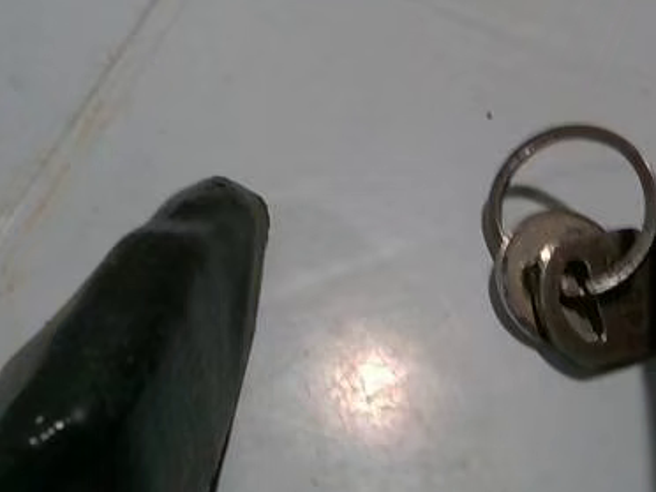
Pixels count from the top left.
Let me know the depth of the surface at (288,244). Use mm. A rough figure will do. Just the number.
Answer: 108
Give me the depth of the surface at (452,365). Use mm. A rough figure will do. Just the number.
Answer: 101
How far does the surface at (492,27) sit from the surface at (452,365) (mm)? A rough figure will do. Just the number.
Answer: 64
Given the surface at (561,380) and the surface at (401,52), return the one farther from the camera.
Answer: surface at (401,52)
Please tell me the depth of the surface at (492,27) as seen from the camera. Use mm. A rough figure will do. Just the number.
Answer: 127
